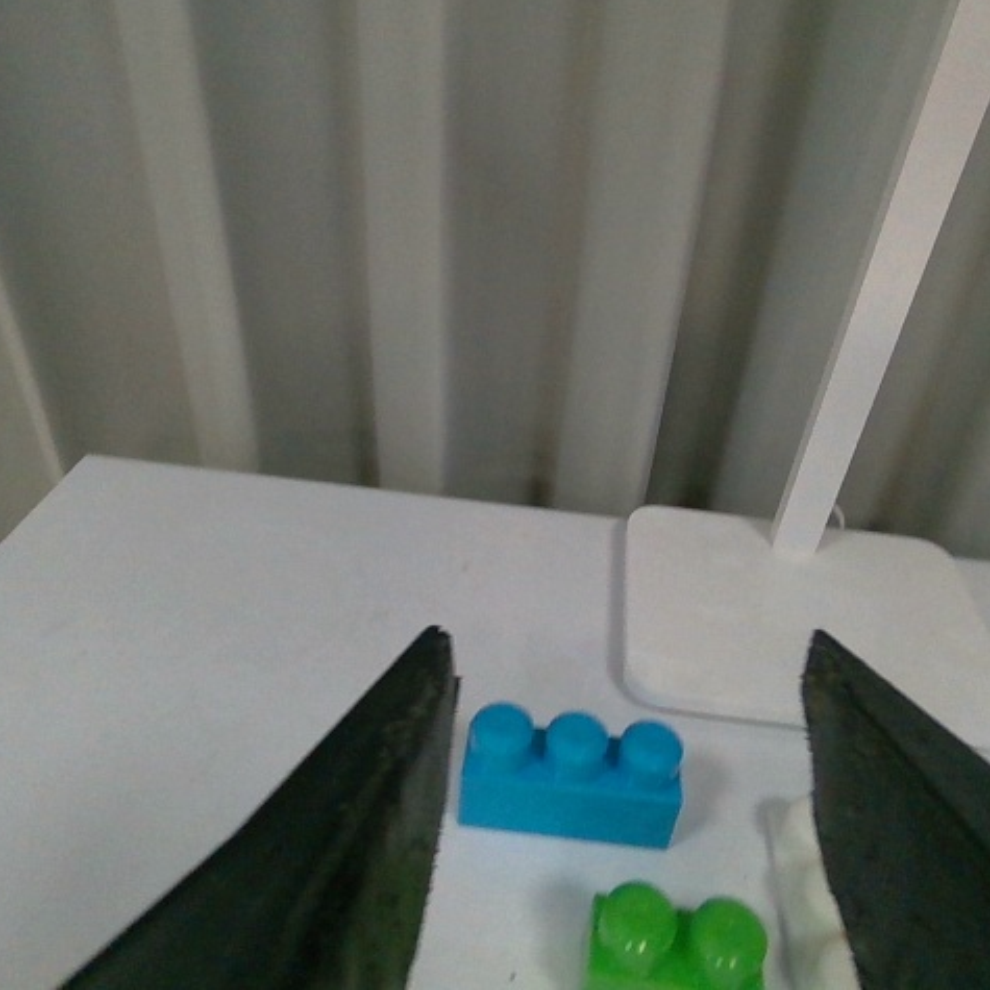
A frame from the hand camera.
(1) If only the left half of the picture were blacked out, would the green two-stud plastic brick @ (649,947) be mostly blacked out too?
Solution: no
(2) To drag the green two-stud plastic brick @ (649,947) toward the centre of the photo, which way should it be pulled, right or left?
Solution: left
